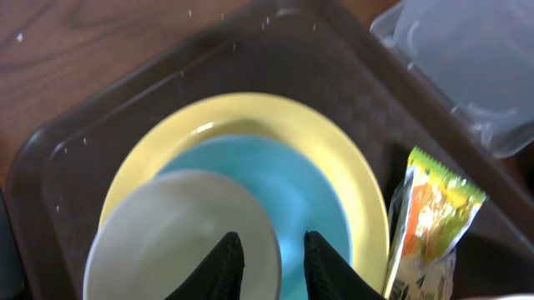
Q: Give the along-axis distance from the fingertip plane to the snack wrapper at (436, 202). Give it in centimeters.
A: 6.7 cm
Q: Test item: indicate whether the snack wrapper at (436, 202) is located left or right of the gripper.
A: right
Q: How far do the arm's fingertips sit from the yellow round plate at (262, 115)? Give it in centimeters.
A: 11.8 cm
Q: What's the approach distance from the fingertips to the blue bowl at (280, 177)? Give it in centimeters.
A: 6.5 cm
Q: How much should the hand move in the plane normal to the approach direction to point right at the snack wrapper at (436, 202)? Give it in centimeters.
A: 10.6 cm right, then 3.2 cm down
